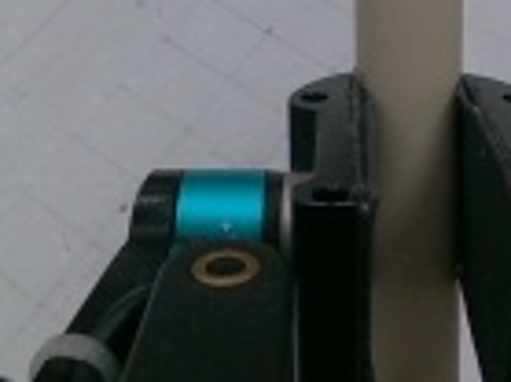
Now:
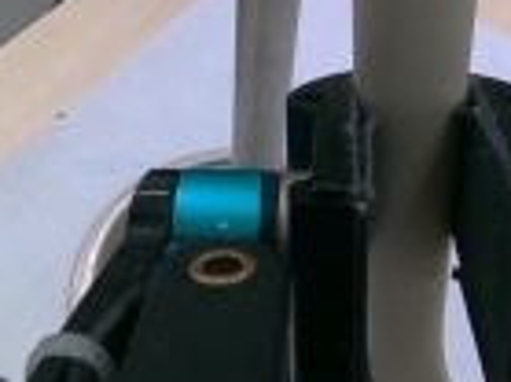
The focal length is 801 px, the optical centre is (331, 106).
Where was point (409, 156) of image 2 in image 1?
moved
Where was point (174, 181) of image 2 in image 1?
on the gripper
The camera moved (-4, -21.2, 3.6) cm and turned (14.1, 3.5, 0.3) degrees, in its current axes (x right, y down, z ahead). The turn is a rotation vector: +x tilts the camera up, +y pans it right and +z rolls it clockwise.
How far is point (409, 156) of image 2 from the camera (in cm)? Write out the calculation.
Match in image 1: it moved, so can't triangulate
Depth ≈ 10.3 cm
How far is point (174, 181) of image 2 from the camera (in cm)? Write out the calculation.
Match in image 1: it moves with the camera, so can't triangulate
Depth ≈ 8.5 cm
